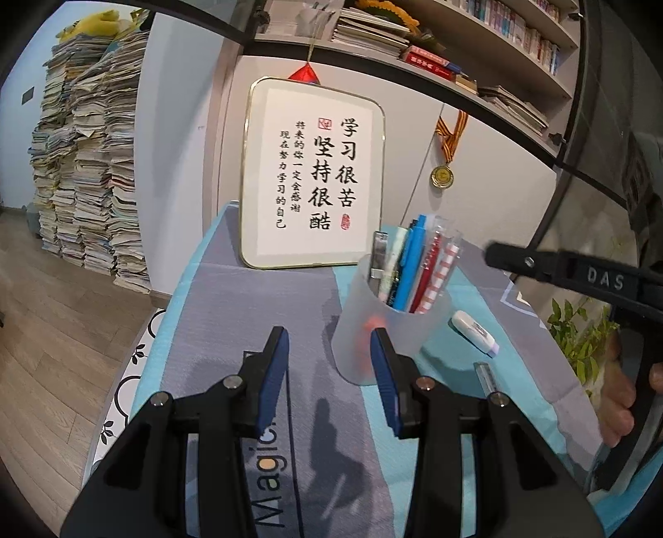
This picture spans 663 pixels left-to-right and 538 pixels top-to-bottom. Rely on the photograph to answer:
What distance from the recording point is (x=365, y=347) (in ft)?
0.584

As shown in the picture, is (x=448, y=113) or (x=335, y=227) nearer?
(x=335, y=227)

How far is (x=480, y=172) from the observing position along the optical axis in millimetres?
601

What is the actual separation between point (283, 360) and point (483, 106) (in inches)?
30.28

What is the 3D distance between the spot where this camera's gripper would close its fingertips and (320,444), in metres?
0.095

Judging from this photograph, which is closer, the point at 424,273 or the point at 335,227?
the point at 424,273

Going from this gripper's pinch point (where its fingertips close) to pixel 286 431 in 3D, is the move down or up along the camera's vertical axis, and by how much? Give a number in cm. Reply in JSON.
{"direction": "down", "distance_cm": 8.3}

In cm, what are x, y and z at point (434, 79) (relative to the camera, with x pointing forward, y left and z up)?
(46.9, -25.7, 48.2)

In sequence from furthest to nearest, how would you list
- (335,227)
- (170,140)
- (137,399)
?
(170,140) → (335,227) → (137,399)

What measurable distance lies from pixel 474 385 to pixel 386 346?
0.667 feet

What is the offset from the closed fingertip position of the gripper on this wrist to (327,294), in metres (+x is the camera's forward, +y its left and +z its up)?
(0.160, 0.006, 0.007)

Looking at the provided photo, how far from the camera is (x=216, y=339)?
0.203 meters

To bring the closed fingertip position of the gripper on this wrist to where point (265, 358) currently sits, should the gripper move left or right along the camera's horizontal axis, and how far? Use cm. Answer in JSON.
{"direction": "left", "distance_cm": 2.6}

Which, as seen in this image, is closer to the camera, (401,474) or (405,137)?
(401,474)

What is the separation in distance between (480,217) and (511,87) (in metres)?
0.630

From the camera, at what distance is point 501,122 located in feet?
1.721

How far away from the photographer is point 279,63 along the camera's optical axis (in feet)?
1.419

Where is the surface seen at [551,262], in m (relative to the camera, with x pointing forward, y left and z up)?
(0.100, -0.120, 0.004)

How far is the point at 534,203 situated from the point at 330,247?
0.795 m

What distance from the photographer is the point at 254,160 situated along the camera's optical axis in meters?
0.260

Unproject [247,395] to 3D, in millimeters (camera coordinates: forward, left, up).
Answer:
(73, 28, -41)

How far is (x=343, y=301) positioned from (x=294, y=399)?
135 mm

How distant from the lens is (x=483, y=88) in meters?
0.598

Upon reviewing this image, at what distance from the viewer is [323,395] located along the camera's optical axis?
189 millimetres

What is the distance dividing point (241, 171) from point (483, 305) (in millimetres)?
395

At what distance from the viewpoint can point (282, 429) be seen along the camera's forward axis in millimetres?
156

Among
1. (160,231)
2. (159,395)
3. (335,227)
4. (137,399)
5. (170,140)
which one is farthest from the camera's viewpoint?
(160,231)
